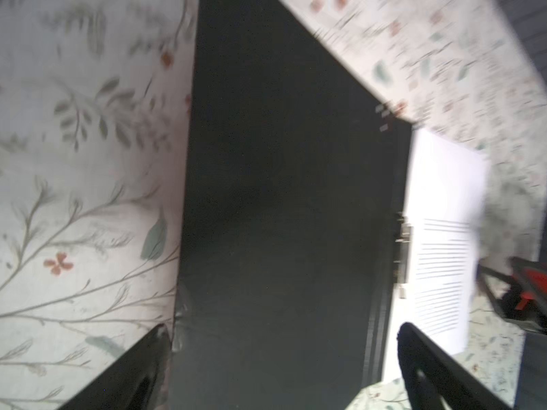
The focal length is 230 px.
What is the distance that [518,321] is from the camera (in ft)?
1.08

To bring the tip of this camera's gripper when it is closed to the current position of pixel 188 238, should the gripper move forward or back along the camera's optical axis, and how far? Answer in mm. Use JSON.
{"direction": "forward", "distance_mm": 75}

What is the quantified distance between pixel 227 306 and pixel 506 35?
1.961 ft

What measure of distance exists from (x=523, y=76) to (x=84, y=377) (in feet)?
2.45

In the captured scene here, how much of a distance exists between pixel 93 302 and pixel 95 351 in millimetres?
30

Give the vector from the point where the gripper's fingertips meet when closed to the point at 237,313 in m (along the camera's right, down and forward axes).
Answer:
(-0.032, 0.030, 0.091)

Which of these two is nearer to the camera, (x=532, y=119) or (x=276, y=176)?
(x=276, y=176)

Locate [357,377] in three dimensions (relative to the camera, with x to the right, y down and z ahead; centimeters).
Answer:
(9.7, 18.6, 26.1)

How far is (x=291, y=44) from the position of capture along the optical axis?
0.643 feet

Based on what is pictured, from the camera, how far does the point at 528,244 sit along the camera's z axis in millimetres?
498

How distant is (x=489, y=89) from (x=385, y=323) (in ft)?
1.31

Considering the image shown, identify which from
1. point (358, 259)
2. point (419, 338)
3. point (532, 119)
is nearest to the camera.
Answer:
point (419, 338)

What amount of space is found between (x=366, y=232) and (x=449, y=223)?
183mm

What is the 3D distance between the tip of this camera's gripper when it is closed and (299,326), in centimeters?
13.1

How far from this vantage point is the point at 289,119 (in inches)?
7.78

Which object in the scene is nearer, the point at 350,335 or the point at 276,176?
the point at 276,176

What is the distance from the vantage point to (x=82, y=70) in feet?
0.46

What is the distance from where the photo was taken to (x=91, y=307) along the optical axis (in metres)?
0.15

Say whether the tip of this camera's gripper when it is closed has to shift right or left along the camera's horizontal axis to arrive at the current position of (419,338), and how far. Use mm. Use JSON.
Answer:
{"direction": "right", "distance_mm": 49}

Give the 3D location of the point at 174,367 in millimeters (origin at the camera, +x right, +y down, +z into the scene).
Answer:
(-71, 109, 170)

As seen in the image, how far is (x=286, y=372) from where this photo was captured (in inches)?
8.23

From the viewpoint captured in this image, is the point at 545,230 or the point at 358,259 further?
the point at 545,230

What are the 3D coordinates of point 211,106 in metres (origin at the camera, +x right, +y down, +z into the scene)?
(-0.045, -0.067, 0.170)

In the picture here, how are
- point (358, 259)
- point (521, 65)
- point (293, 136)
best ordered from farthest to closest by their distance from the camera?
point (521, 65) > point (358, 259) > point (293, 136)

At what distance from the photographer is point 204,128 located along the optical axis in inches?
6.65

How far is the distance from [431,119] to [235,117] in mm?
273

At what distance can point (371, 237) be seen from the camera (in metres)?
0.26
